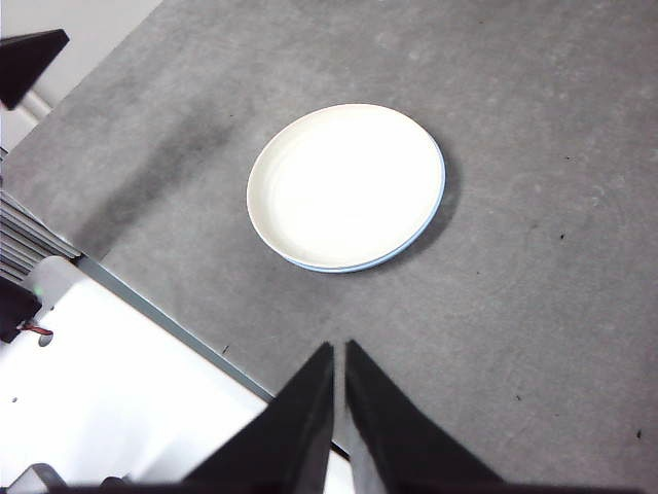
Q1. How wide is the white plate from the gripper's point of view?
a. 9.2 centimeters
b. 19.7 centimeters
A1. b.

